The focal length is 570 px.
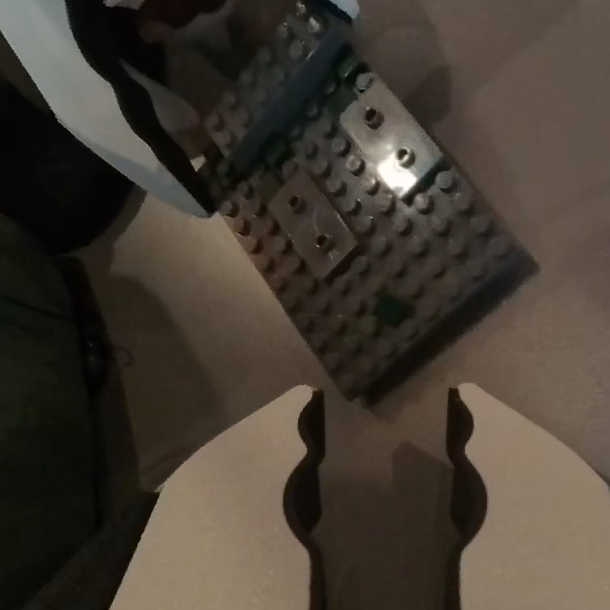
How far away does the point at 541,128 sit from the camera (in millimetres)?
167

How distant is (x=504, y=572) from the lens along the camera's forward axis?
69 millimetres

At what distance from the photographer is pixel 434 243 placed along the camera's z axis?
6.17 inches

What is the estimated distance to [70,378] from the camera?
0.241 m

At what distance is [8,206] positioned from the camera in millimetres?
358

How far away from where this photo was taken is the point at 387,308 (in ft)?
0.519

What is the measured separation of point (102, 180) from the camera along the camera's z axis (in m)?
0.310

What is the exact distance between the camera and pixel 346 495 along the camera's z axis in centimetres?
16.4
